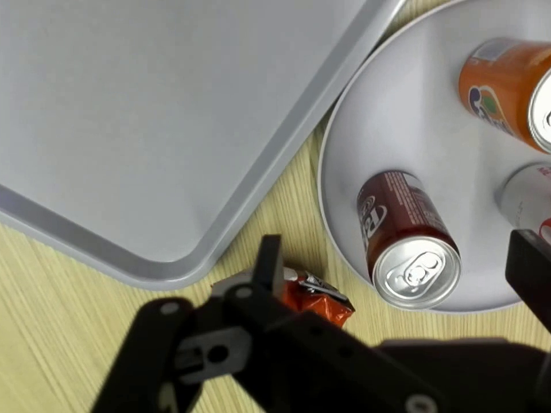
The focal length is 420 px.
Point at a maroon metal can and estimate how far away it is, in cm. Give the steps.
Position in the image: (406, 233)
Endpoints: (366, 262), (441, 220)
Size in pixels = sqrt((441 - 366)^2 + (262 - 220)^2) = 86 px
Real size: about 5.4 cm
Distance = focal length * real size / size in pixels = 420 * 5.4 / 86 = 26.4 cm
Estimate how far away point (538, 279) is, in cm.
13.8
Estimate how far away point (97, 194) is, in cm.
33.6
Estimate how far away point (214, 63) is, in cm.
29.6
